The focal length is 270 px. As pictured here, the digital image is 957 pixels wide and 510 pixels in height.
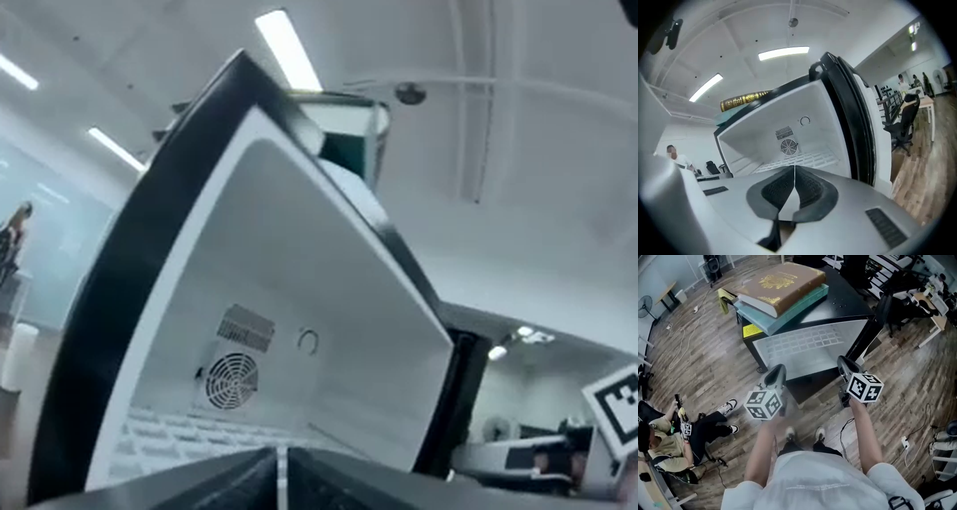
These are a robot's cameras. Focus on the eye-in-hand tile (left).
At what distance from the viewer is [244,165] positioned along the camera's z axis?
139 millimetres

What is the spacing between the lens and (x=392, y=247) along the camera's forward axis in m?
0.205

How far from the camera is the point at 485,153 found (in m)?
2.277

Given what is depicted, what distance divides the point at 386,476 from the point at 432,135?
9.684ft

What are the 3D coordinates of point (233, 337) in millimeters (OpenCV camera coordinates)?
(-111, 105, 325)

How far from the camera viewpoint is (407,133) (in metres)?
2.629

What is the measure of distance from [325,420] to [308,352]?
4.60 inches

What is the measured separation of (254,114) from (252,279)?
0.825 feet

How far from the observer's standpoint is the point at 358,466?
74 mm

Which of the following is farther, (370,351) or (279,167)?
(370,351)

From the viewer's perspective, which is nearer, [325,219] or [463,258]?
[325,219]

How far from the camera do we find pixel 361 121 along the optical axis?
15.5cm

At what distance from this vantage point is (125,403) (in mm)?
71

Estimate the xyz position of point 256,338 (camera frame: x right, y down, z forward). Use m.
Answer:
(-0.086, 0.115, 0.351)

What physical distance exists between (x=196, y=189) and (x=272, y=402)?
36.3 cm

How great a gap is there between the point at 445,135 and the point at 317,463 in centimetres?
293.4

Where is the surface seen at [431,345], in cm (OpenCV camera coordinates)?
(16.0, 12.2, 35.3)

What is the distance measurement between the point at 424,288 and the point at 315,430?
30.3 centimetres

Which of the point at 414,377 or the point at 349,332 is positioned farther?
the point at 349,332

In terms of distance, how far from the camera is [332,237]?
188mm

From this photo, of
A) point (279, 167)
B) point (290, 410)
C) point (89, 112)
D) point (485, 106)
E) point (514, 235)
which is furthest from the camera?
point (89, 112)

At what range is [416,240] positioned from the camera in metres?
2.887

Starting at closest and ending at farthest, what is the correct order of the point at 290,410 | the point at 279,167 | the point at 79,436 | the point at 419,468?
the point at 79,436 < the point at 279,167 < the point at 419,468 < the point at 290,410
